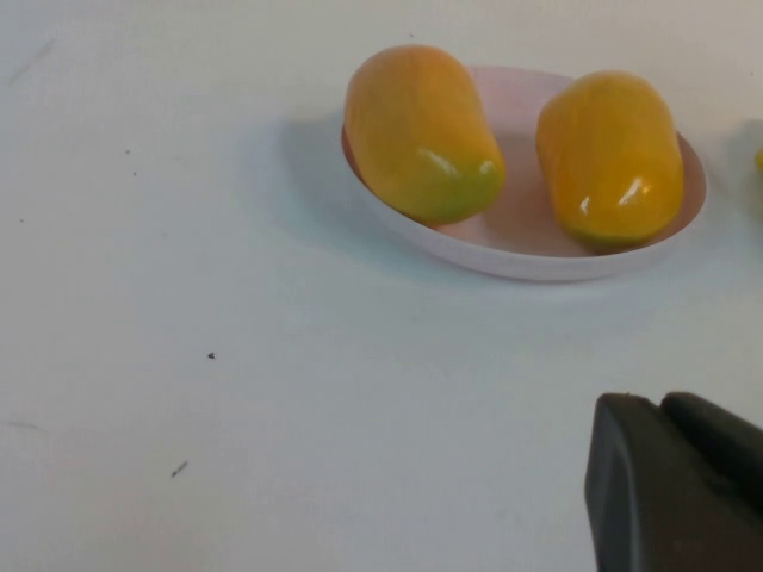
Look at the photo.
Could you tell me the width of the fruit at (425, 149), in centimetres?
I'd put it at 6.2 centimetres.

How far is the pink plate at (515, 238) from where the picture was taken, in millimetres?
Close to 348 millimetres.

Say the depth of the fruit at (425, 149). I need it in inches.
Looks like 12.1 inches.

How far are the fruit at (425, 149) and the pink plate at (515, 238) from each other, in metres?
roughly 0.070 metres

